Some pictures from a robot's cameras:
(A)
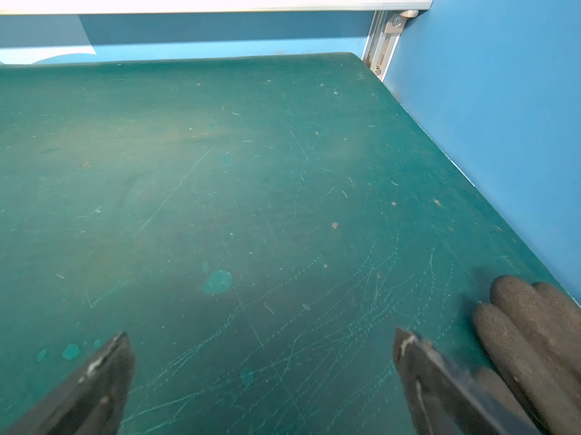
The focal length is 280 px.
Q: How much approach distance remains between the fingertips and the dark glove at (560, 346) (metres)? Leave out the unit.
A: 0.046
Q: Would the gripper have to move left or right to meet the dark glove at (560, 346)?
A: right
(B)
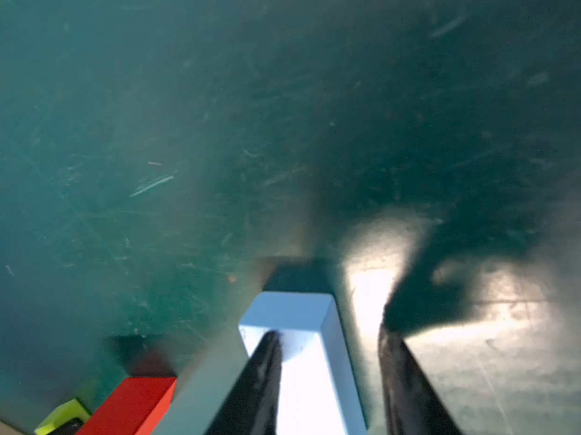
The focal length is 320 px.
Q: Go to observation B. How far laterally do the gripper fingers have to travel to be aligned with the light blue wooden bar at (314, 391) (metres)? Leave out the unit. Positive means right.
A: -0.007
